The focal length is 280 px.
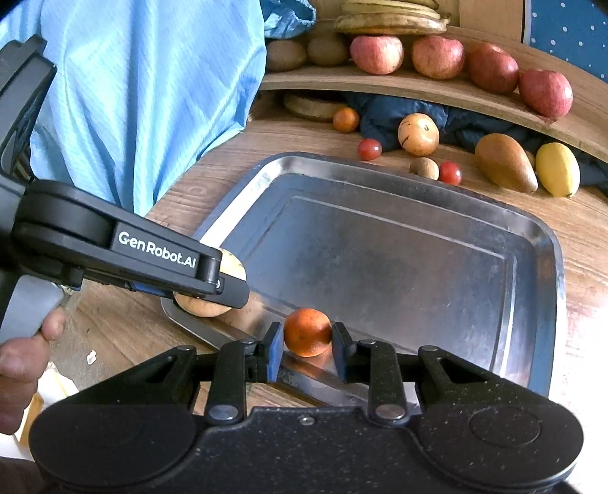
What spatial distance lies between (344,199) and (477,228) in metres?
0.121

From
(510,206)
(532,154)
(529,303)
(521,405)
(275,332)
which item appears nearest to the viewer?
(521,405)

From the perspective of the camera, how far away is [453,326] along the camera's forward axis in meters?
0.169

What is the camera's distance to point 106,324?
206 millimetres

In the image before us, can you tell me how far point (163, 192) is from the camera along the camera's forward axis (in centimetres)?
29.7

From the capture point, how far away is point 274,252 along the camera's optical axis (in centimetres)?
22.7

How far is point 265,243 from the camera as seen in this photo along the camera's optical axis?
9.21 inches

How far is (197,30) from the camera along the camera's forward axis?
245mm

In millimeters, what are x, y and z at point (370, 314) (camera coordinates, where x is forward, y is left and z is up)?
(185, -42, -35)

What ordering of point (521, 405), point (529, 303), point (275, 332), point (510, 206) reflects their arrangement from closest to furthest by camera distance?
point (521, 405) < point (275, 332) < point (529, 303) < point (510, 206)

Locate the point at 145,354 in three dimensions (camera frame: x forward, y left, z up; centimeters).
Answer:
(18.8, 12.6, -7.2)

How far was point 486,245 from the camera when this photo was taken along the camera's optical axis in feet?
0.654

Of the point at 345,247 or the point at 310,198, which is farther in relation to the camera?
the point at 310,198

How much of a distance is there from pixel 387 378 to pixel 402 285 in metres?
0.131

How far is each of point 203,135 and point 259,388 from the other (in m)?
0.280

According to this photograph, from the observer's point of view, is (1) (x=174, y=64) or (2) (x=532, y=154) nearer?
(2) (x=532, y=154)

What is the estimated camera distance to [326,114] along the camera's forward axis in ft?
1.095

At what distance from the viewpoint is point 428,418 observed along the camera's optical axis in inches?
2.00

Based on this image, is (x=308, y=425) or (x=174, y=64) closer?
(x=308, y=425)

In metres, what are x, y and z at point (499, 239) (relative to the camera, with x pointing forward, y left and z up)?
(0.199, -0.161, 0.019)

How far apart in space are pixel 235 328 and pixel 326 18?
1.352 ft

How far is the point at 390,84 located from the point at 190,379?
1.056ft

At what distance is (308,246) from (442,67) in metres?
0.253
